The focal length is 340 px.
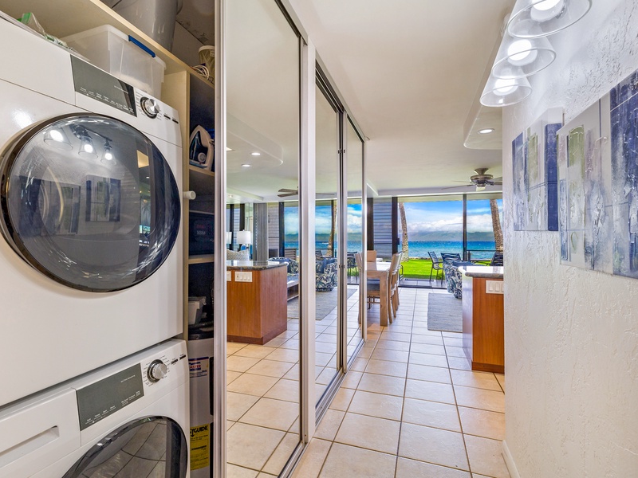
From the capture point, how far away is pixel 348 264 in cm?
330

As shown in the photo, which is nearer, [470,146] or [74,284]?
[74,284]

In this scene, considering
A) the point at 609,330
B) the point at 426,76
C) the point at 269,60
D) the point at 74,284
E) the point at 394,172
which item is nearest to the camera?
the point at 74,284

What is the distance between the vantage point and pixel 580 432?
1.06m

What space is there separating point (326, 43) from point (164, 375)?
77.2 inches

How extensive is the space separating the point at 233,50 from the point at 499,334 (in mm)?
3093

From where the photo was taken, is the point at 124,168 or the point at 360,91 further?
the point at 360,91

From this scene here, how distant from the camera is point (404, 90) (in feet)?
8.99

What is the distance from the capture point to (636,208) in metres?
0.75

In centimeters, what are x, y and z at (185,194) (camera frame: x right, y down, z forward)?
(-46, -15, 115)

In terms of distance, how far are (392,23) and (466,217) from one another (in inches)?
306

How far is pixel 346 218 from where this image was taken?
126 inches

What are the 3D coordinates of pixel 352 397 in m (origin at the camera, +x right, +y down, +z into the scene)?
(0.26, 1.22, 2.61)

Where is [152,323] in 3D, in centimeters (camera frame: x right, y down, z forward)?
(-50, 26, 101)

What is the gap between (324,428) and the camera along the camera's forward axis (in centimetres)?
218

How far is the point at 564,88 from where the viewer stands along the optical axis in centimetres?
120

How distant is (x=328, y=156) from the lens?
277 cm

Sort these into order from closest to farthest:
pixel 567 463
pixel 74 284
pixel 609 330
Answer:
pixel 74 284 → pixel 609 330 → pixel 567 463

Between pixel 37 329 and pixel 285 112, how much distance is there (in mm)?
1491

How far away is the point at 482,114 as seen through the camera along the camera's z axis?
8.78 feet

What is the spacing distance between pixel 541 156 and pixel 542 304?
22.9 inches

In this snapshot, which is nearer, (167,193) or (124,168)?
(124,168)

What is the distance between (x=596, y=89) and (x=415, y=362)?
9.41ft
